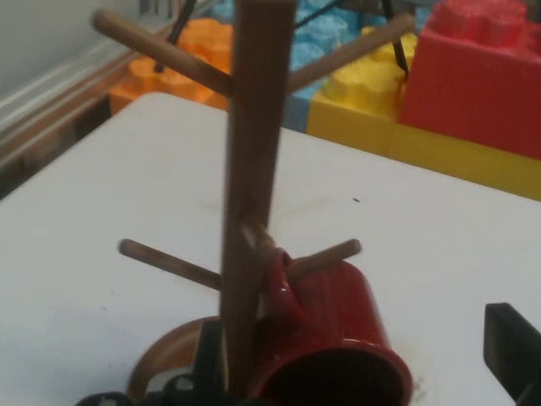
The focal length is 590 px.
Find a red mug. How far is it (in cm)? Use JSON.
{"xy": [325, 364], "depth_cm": 40.3}
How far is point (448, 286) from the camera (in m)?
0.552
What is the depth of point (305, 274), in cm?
34.5
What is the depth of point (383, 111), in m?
0.966
